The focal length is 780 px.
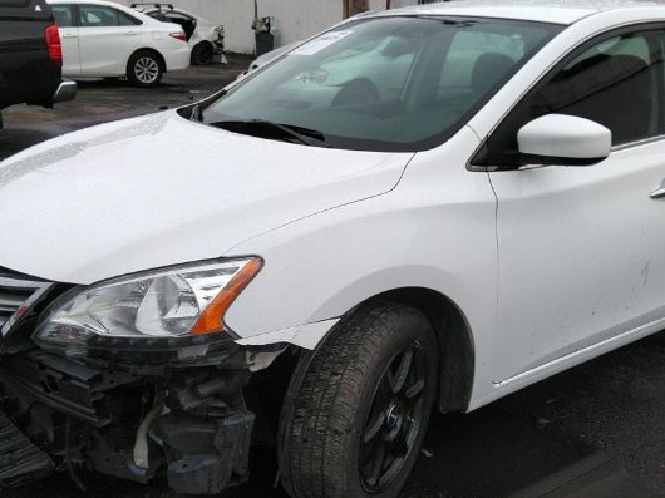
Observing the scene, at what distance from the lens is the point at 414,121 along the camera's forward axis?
2773 mm

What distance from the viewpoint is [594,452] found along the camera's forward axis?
3017mm

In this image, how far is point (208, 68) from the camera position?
802 inches

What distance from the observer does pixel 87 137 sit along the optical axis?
3205 mm

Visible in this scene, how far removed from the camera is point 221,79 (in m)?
17.6

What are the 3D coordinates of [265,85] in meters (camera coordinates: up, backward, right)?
(0.71, -3.45, -0.29)

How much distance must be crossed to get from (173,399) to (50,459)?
448 mm

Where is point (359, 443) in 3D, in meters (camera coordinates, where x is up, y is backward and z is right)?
(-0.58, -2.31, 0.08)

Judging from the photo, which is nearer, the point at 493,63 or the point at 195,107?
the point at 493,63

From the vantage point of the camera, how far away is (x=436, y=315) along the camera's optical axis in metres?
2.59

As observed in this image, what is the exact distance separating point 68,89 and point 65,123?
2469 millimetres

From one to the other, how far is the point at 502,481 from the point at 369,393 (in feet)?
2.75

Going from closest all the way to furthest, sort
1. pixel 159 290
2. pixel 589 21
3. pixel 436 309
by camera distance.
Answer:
pixel 159 290, pixel 436 309, pixel 589 21

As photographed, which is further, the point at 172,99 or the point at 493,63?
the point at 172,99

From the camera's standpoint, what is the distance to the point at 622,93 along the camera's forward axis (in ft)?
10.2

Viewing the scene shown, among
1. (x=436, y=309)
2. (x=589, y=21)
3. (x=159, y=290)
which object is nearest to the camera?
(x=159, y=290)

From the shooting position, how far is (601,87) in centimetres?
303

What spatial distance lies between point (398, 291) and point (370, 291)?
154 millimetres

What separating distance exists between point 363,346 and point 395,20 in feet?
5.95

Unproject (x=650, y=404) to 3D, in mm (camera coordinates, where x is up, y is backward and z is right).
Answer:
(-697, -3429, 1426)

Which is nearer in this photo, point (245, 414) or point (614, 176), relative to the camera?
point (245, 414)

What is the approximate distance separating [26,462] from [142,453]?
36 centimetres

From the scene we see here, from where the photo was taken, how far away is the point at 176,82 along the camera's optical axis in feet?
54.0
